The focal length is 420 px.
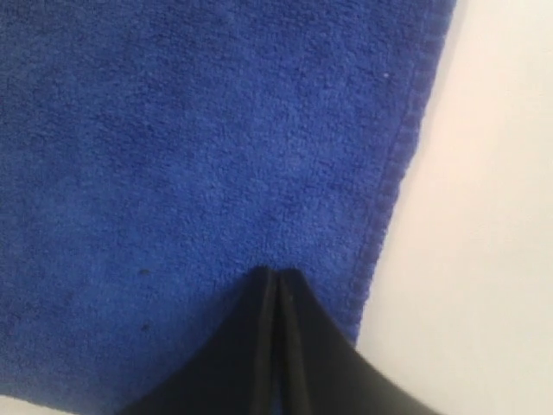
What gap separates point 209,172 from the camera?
0.388 feet

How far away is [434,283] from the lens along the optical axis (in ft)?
0.397

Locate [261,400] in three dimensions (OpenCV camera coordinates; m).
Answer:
(-0.002, 0.030, 0.061)

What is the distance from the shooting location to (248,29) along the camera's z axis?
0.113 metres

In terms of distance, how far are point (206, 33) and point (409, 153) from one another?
63 mm

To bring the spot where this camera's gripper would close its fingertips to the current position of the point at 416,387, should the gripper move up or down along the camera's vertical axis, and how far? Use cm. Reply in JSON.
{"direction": "down", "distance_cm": 2.6}

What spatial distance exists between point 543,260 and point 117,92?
0.409ft

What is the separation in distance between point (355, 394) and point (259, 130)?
72 mm

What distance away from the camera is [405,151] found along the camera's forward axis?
0.115 metres

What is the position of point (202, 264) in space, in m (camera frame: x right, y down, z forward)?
(-0.021, 0.021, 0.121)

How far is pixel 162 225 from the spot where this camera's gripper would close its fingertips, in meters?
0.038

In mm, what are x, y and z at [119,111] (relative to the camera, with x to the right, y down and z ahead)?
(-43, -21, 117)

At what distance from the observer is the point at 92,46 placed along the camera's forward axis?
0.376ft

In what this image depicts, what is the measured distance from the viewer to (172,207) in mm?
120

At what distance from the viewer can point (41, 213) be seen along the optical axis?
4.81 inches

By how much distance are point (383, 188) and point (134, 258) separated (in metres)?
0.073

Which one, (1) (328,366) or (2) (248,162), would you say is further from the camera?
(2) (248,162)

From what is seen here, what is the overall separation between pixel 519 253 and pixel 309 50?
0.079 m

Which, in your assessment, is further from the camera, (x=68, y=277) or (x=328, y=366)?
(x=68, y=277)

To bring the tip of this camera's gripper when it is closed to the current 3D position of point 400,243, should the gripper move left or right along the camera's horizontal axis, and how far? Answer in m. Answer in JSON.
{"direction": "right", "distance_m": 0.036}

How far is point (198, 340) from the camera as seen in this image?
0.408 feet

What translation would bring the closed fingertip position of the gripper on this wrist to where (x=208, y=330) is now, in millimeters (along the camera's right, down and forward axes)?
(-19, 9, 4)

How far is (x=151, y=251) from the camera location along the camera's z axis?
122mm
